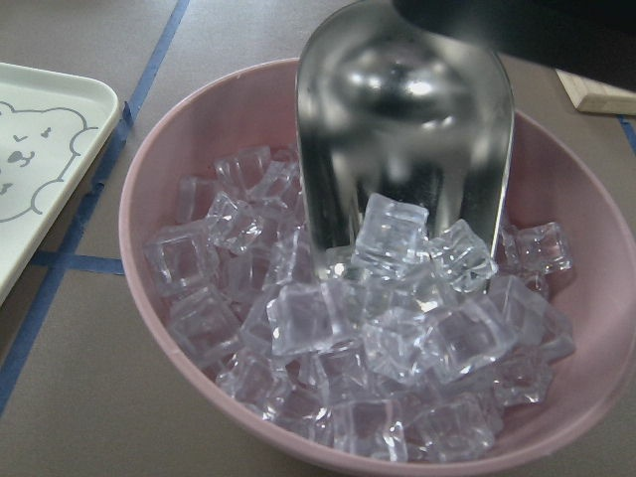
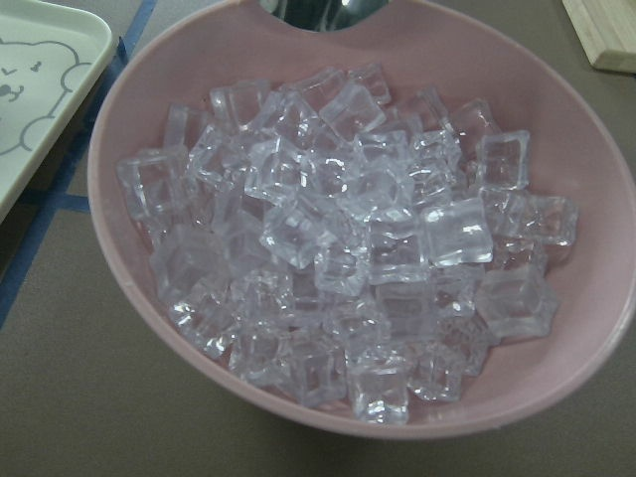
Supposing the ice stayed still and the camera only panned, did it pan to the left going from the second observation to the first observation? No
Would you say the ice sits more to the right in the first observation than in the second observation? No
